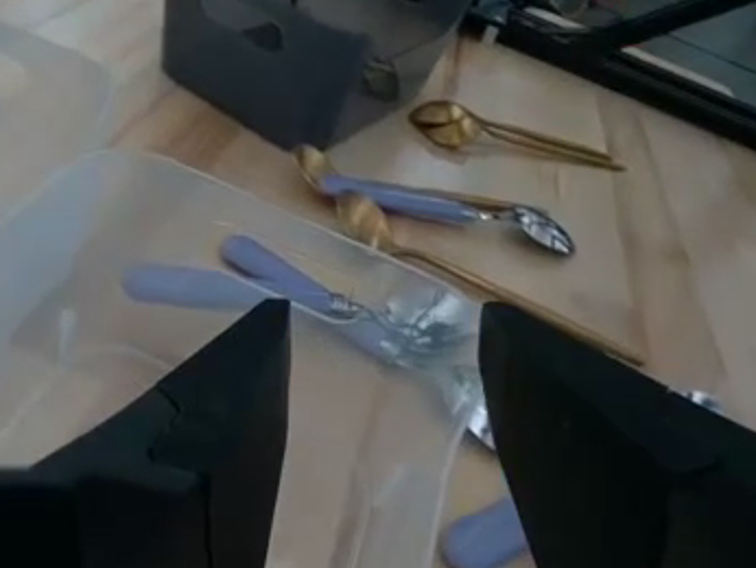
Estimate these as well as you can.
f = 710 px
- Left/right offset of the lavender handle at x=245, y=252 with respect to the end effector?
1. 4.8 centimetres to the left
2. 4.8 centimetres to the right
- 1
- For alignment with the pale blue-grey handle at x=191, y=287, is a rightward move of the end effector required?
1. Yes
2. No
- 2
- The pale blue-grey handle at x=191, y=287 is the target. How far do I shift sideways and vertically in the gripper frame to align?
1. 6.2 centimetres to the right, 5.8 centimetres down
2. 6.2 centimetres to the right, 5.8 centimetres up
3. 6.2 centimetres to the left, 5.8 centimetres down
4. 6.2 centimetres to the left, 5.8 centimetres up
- 3
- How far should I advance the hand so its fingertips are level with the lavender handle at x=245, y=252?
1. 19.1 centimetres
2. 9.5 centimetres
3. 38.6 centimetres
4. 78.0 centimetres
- 1
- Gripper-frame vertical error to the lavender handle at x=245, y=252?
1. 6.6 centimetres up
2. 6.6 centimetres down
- 2
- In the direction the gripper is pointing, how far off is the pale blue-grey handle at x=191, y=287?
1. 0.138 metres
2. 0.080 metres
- 1
